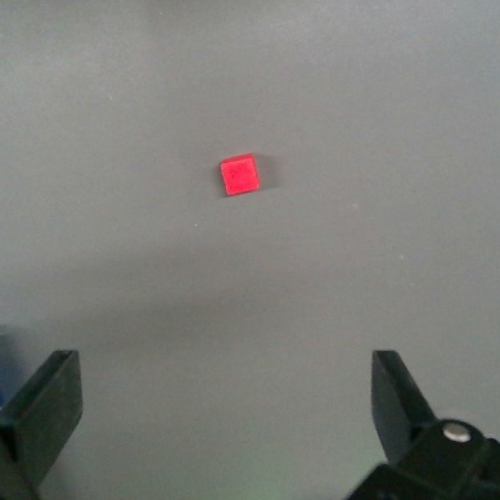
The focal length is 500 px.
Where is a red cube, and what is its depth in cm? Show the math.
Pixel: (241, 178)
Opposite edges: (236, 157), (243, 192)
Size in pixels = √((243 − 236)² + (192 − 157)²) = 36 px
Physical size ≈ 4.1 cm
Depth = focal length × physical size ÷ size in pixels = 500 × 4.1 ÷ 36 = 56.9 cm
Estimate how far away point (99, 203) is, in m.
0.59
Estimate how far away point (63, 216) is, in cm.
59.6
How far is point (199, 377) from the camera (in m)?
0.64
